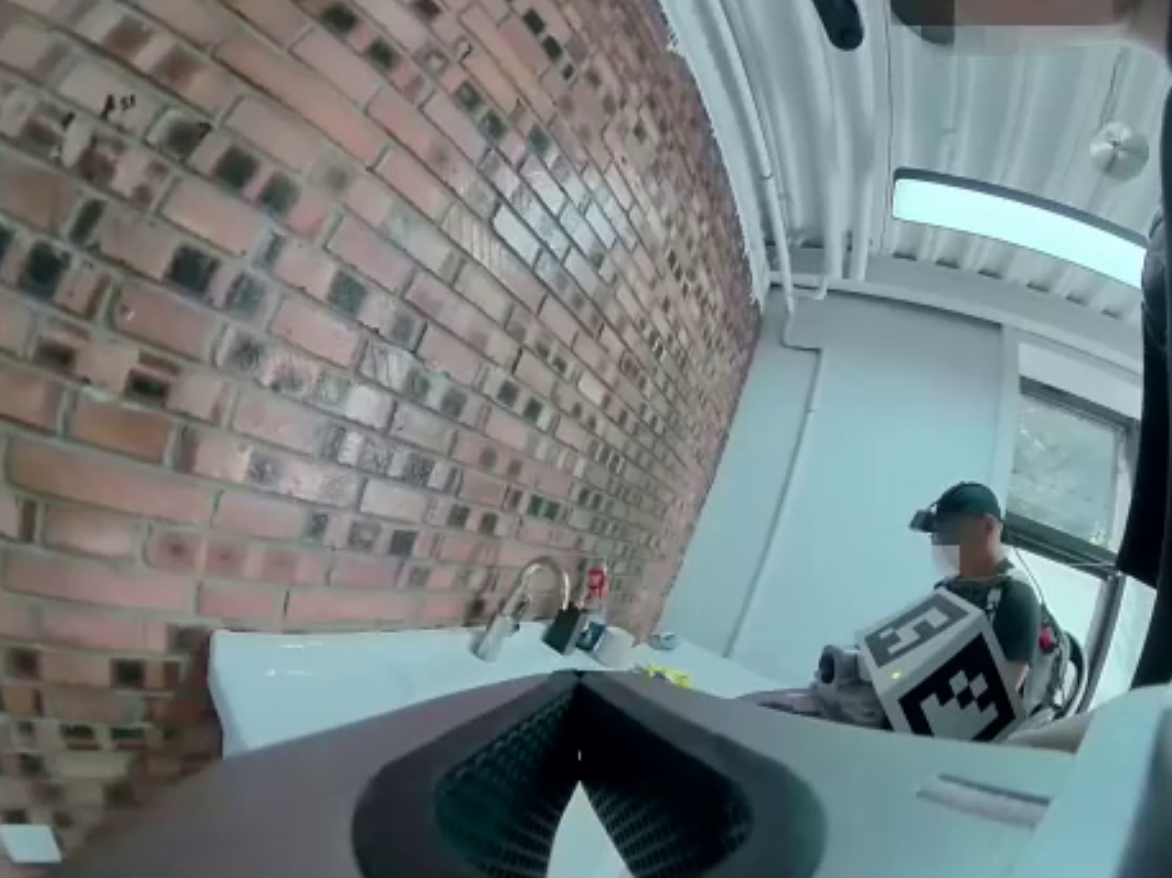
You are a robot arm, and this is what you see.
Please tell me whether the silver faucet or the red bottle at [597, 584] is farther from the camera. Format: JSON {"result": "red bottle"}
